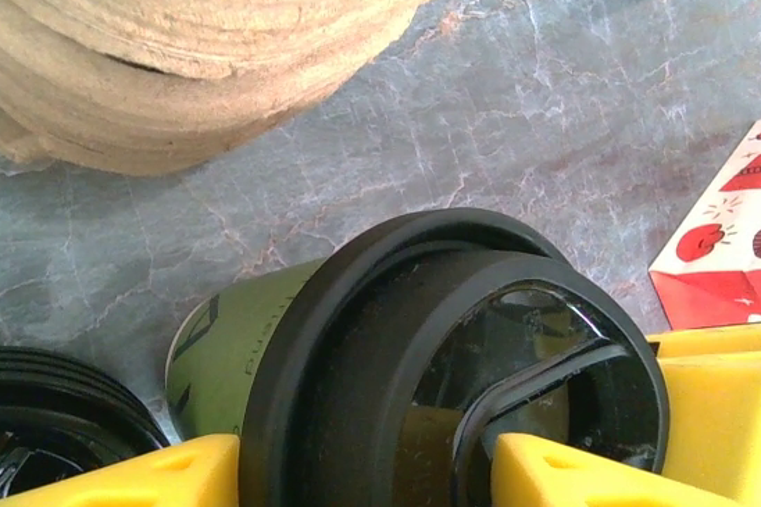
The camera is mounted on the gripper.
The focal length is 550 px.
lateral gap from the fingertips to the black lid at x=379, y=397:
right 2 mm
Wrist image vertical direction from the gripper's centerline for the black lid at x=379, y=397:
up
